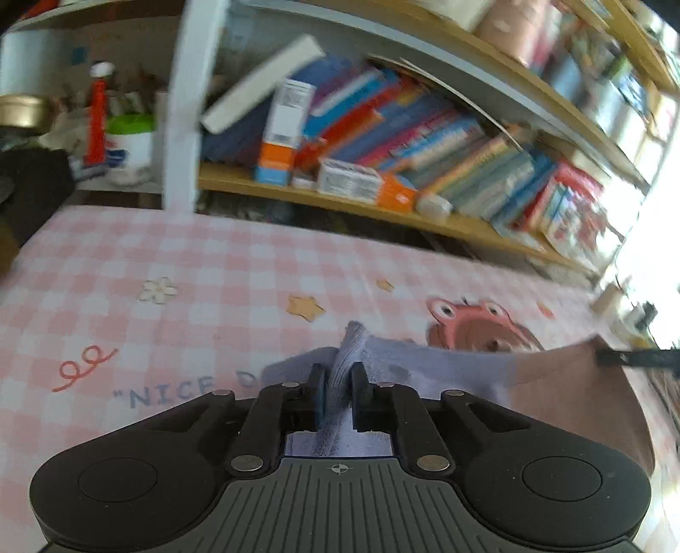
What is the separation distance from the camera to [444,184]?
0.47 metres

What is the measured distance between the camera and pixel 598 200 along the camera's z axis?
52.7 cm

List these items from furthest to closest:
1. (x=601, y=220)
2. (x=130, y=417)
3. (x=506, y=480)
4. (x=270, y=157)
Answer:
1. (x=601, y=220)
2. (x=270, y=157)
3. (x=130, y=417)
4. (x=506, y=480)

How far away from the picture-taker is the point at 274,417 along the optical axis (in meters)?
0.08

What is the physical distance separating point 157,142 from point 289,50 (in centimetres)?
22.7

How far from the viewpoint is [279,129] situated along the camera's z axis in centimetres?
35.4

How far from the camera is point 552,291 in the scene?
0.44m

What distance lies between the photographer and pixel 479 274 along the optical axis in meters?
0.41

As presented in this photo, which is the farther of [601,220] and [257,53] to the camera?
[601,220]

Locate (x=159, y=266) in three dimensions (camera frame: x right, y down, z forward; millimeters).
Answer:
(-174, -25, 269)

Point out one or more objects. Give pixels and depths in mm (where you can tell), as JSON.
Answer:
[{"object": "cloth", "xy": [446, 370]}, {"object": "pink checked table", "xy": [179, 272], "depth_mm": 270}, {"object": "bookshelf", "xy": [383, 204], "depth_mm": 444}]

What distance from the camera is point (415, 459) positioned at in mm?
60

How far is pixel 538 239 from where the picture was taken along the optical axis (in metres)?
0.54

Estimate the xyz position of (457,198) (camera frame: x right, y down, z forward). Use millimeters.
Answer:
(196, -158, 492)

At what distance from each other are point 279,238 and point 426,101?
304 millimetres

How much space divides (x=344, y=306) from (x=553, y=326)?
0.968ft

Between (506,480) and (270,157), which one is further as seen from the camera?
(270,157)

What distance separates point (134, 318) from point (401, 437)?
23.5 cm
